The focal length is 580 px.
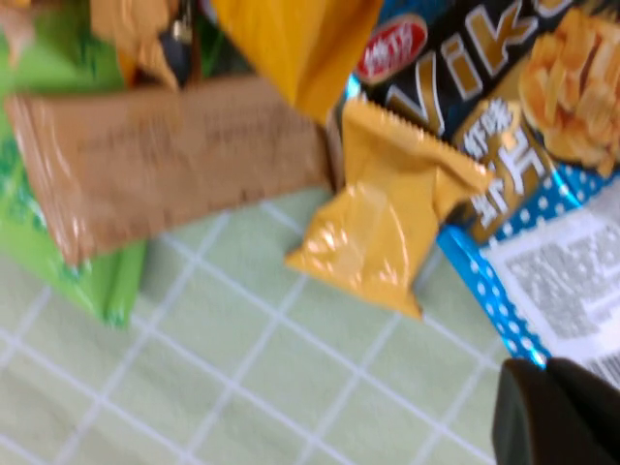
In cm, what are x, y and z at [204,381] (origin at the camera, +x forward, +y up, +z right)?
(29.2, -7.1, -4.8)

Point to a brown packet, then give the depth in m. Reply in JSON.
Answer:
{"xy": [173, 155], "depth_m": 0.240}

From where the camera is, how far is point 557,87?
252mm

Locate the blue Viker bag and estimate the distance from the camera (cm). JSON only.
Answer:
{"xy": [455, 58], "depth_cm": 26.4}

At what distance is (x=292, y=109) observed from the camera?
10.41 inches

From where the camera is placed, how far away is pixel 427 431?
30.3 centimetres

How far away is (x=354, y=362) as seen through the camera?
296 mm

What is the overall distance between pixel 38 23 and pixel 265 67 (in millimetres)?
96

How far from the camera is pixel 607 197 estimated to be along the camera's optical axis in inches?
9.93

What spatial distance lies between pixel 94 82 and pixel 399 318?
6.98 inches

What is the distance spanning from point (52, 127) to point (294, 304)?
0.14 m

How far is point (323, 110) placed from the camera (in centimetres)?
18.9

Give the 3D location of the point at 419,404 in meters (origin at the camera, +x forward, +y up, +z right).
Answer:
(0.301, -0.085, 0.061)

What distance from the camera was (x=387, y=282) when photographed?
271mm

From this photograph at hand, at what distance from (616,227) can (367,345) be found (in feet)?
0.41

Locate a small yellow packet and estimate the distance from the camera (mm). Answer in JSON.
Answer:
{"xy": [387, 227], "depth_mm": 263}

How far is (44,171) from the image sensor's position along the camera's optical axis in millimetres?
226
